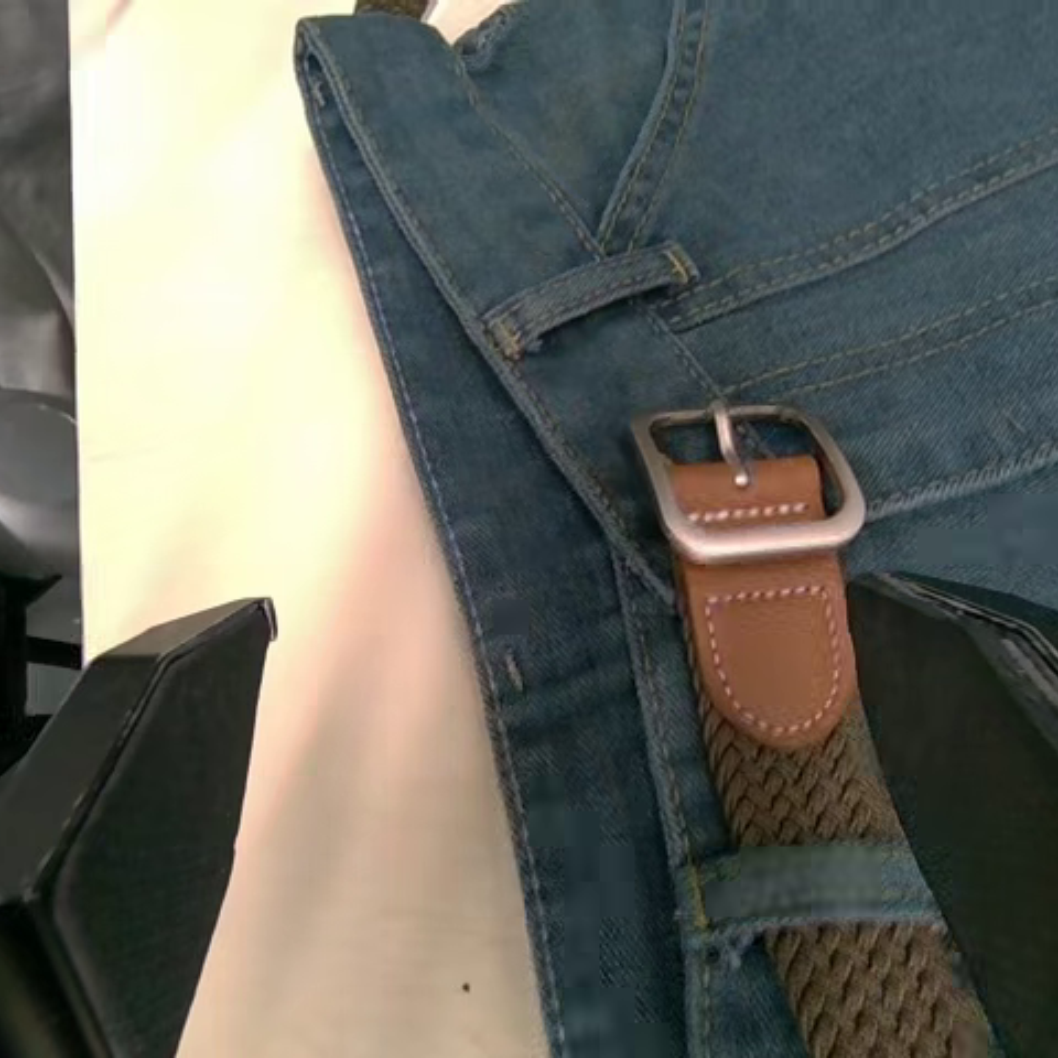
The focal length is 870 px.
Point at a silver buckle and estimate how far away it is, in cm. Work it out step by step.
Position in the image: (713, 545)
Opposite edges: (654, 493), (847, 467)
Apparent size = √((847 − 654)² + (493 − 467)²) = 195 px
True size ≈ 3.6 cm
Distance from the camera = focal length × true size / apparent size = 870 × 3.6 / 195 = 16.1 cm
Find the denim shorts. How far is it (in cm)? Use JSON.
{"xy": [913, 221], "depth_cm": 20.0}
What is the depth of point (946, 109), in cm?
21.1
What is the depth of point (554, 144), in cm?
23.2
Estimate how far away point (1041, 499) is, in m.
0.165
